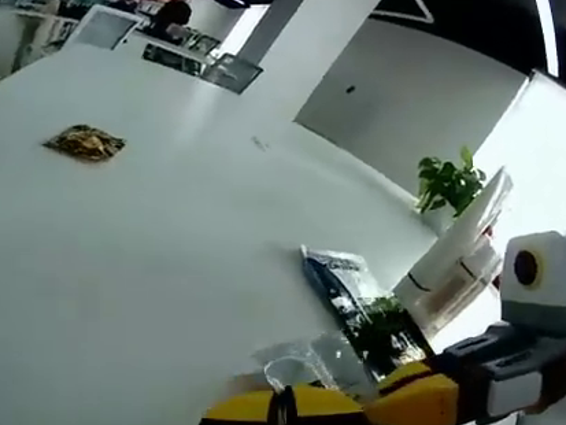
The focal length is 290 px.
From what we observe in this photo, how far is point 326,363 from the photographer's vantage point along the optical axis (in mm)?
145

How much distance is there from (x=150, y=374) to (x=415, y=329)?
9.77 inches

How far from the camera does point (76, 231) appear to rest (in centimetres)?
13.3

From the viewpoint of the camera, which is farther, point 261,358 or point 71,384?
point 261,358

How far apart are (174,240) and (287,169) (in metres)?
0.314

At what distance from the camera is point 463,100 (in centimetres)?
237.2

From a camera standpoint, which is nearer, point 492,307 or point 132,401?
point 132,401

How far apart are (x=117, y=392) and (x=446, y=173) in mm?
1216

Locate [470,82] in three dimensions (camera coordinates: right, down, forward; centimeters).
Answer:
(192.1, -142.8, 232.8)

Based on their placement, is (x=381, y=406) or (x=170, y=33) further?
(x=170, y=33)

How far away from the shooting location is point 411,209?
43.57 inches

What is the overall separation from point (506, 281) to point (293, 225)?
208 millimetres

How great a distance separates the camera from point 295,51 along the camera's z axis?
8.494 feet

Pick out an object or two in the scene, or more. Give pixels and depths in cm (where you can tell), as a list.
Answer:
- pouch [365,316]: 22.2 cm
- white box-like pack [458,268]: 24.9 cm
- white table [56,281]: 10.2 cm
- small clear plastic container [307,366]
- potted plant [450,181]: 101.4 cm

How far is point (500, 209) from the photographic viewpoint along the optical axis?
246 millimetres

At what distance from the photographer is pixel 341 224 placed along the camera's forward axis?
39.2 centimetres

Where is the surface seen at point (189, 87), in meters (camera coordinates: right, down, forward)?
(-0.238, -0.334, 0.679)

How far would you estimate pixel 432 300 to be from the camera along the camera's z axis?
0.261 m
